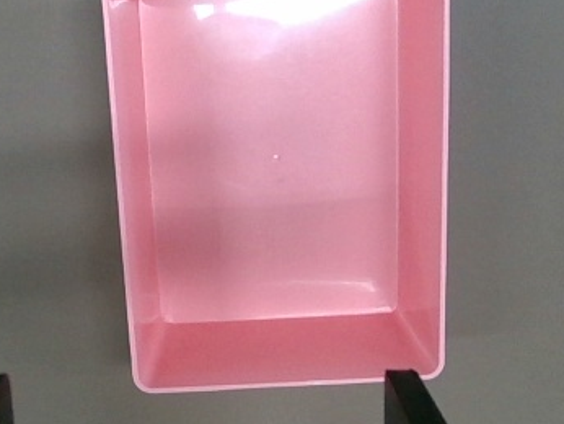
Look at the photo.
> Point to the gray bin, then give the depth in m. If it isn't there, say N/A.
N/A
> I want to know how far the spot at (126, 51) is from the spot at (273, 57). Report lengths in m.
approximately 0.128 m
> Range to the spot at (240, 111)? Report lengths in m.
approximately 0.540 m
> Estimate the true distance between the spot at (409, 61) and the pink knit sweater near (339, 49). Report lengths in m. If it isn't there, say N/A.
N/A
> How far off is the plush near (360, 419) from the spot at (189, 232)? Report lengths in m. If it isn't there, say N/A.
N/A
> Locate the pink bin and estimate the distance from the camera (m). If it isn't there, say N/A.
(434, 165), 0.481 m
